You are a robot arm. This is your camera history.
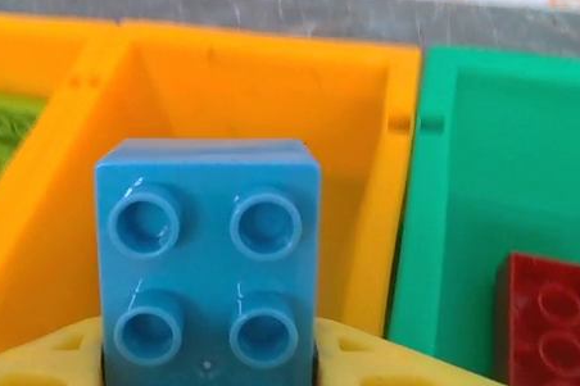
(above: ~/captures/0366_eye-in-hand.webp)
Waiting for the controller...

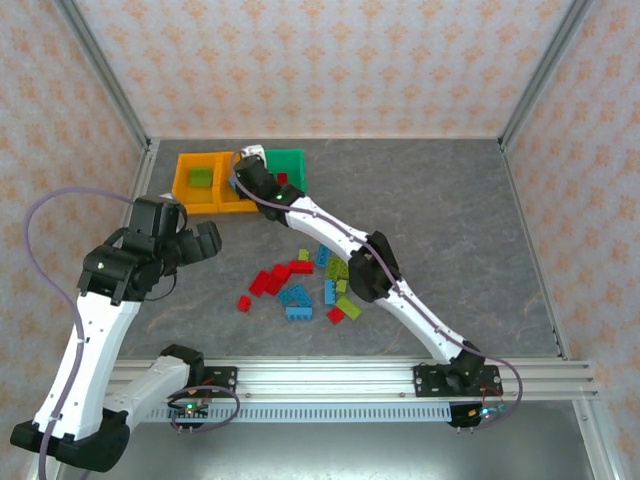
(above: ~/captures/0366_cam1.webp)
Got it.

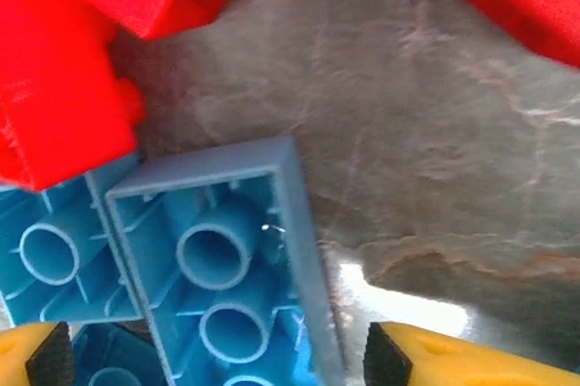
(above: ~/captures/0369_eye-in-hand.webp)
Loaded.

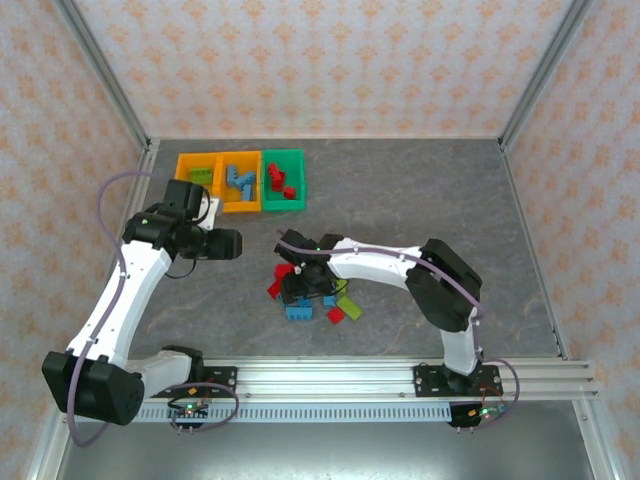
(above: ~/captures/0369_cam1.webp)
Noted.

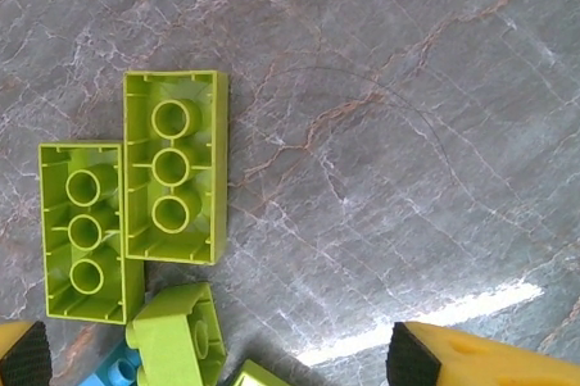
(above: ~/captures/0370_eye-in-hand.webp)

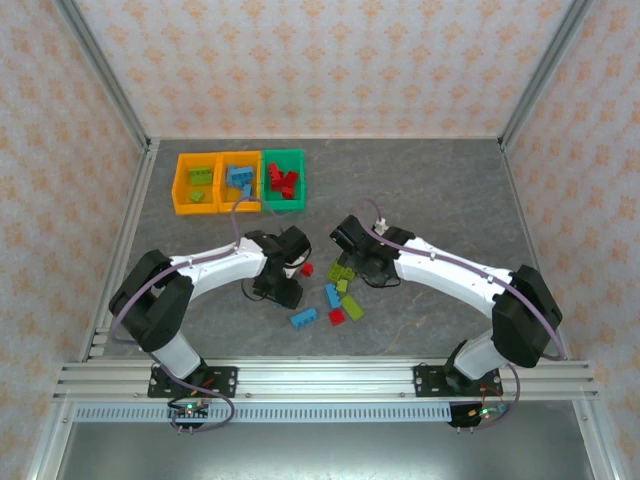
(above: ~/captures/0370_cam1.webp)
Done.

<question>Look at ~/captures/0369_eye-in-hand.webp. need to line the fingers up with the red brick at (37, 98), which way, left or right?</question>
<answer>left</answer>
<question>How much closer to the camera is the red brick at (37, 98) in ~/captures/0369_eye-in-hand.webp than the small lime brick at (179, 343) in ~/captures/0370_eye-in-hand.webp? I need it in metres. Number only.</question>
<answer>0.085</answer>
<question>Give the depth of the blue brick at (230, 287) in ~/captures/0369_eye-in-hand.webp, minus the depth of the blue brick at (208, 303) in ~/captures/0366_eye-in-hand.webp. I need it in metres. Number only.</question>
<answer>0.023</answer>
